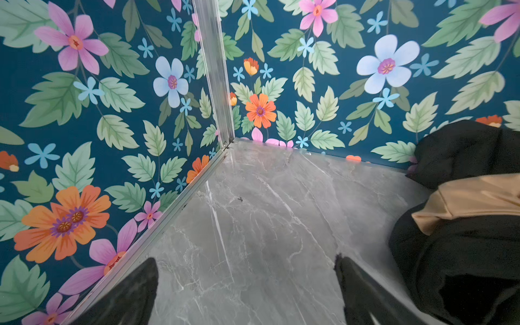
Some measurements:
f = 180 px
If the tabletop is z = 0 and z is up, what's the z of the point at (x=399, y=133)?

It's 0.063 meters up.

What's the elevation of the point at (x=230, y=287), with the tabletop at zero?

It's 0.000 meters up.

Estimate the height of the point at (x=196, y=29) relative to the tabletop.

It's 0.243 meters up.

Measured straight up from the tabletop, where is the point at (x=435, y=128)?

It's 0.080 meters up.

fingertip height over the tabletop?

The tips are 0.170 meters up.

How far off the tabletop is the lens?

It's 0.269 meters up.

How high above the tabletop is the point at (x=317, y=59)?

It's 0.185 meters up.

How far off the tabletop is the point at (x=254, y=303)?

Its height is 0.000 meters.

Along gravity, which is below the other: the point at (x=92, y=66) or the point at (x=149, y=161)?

It's the point at (x=149, y=161).

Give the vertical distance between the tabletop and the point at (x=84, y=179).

Its height is 0.104 meters.

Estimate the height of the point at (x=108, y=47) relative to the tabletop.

Its height is 0.242 meters.

